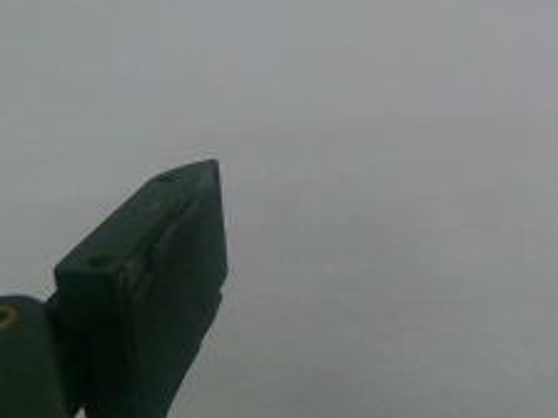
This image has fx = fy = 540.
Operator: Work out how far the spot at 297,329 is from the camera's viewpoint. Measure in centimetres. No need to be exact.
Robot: Around 14 centimetres.
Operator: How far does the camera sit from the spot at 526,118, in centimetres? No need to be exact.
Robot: 17 centimetres from the camera.
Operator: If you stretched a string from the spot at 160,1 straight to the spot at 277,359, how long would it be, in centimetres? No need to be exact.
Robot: ~15 centimetres
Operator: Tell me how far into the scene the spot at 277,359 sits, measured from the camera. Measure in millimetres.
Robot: Approximately 137 millimetres.
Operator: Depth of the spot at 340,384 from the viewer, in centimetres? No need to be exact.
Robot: It's roughly 13 centimetres from the lens.
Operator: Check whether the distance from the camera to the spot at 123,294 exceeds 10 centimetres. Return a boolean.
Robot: False
